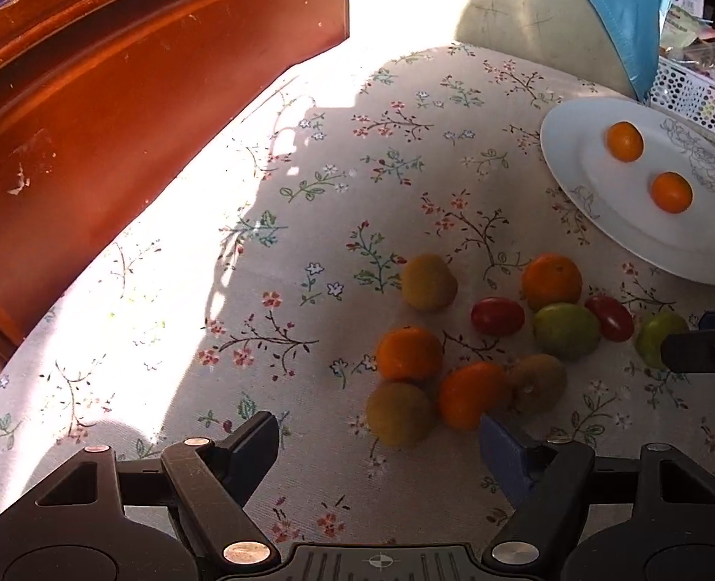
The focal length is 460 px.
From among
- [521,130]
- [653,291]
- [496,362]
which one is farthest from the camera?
[521,130]

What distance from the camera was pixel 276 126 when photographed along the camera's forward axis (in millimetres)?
337

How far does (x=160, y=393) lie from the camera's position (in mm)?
209

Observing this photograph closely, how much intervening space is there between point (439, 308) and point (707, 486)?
171mm

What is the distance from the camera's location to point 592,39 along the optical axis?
1.134 ft

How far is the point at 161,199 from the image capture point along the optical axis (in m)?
0.293

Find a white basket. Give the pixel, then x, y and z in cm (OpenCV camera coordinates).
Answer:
(695,100), at (92.7, -54.5, 94.0)

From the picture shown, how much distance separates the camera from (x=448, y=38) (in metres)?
0.423

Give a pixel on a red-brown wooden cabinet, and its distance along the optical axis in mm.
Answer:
(93, 88), 221 mm

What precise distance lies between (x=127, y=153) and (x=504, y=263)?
0.250 metres

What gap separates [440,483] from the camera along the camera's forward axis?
0.591 ft

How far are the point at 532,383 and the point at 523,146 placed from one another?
0.672 feet

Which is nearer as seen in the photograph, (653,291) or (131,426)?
(131,426)

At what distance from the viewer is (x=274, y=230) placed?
27.4cm

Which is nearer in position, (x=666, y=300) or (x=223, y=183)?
(x=666, y=300)

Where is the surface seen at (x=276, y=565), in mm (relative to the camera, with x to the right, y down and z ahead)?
(-12, 40, 57)

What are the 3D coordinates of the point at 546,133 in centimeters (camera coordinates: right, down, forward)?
(13.8, -11.8, 30.5)

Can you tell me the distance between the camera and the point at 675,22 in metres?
0.820

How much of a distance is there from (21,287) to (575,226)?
1.158 ft
